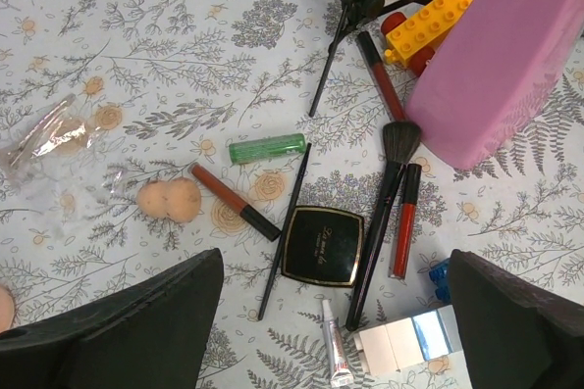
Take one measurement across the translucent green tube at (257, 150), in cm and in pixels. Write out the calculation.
True span ~ 7.0 cm
Endpoints: (230, 154), (307, 143)
Span in pixels = sqrt((307 - 230)**2 + (154 - 143)**2) = 78 px
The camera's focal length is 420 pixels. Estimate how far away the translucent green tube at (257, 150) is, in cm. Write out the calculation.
Depth = focal length * true span / span in pixels = 420 * 7.0 / 78 = 37.7 cm
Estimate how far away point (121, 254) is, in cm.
37.6
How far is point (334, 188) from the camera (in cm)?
38.7
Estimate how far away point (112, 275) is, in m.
0.372
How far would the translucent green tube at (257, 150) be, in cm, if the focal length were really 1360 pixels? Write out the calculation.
Depth = focal length * true span / span in pixels = 1360 * 7.0 / 78 = 122.1 cm
